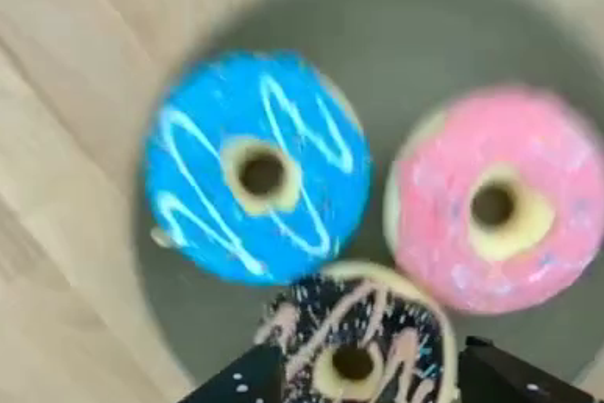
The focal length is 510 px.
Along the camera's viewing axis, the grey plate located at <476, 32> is 182 mm out.
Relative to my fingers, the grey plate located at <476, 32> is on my right.
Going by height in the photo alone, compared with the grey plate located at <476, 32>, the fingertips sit lower.
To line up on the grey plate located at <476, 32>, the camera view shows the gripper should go up.
